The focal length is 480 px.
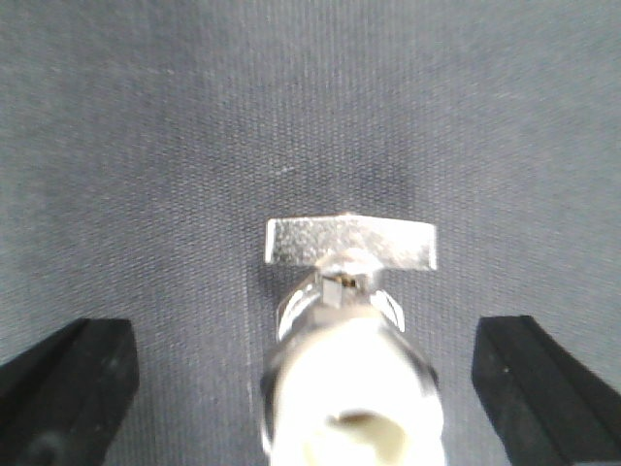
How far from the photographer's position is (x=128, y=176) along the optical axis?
0.17 m

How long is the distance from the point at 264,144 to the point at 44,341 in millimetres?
91

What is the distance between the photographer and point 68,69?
16.2 centimetres

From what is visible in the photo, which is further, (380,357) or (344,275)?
(344,275)

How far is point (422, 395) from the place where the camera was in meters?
0.10

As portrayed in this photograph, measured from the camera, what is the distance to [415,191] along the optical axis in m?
0.16

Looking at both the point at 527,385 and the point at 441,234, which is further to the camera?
the point at 441,234

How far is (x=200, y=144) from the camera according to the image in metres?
0.16

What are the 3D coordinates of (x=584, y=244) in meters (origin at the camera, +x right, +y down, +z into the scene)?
(0.096, 0.011, 0.163)

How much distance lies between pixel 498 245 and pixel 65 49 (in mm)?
158

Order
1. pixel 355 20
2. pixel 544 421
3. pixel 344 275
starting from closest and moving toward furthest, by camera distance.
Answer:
pixel 544 421 < pixel 344 275 < pixel 355 20

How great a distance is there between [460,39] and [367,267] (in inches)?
3.30

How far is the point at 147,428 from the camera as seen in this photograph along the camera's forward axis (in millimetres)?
179

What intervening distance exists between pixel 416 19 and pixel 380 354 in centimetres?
11.0

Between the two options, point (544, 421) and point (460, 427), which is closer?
point (544, 421)

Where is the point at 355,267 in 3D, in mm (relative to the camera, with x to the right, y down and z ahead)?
(15, 15, 126)

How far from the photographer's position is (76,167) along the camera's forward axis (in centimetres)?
16.6

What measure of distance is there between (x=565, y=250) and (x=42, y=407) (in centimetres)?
15.7

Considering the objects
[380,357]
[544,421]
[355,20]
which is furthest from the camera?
[355,20]

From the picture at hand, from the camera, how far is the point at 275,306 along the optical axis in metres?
0.17

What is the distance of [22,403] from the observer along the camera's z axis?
0.247 ft

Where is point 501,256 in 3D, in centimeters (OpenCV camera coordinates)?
(6.8, 1.5, 16.2)

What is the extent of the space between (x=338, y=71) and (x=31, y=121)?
105 millimetres
